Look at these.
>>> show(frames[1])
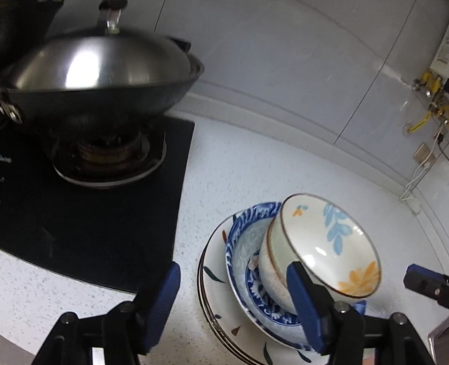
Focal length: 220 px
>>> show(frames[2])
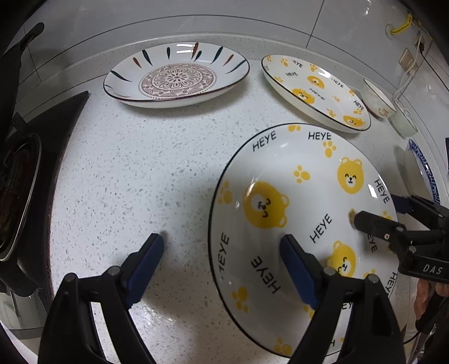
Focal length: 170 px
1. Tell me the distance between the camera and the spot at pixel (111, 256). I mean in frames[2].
10.1 cm
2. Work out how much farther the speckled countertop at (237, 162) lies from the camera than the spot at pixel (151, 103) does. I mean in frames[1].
20.9 cm
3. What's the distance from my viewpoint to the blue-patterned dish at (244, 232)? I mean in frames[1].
19.9 cm
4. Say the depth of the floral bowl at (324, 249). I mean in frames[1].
20.1 cm
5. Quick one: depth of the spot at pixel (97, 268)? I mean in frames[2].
9.4 cm
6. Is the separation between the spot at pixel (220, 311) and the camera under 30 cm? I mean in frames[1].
yep
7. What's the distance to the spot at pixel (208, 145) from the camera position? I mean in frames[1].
41.9 cm
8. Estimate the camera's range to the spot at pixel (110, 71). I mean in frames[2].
15.4 cm
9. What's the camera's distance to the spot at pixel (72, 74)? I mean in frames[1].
14.7 cm
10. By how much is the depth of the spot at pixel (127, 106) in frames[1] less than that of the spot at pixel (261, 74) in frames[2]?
4.7 cm
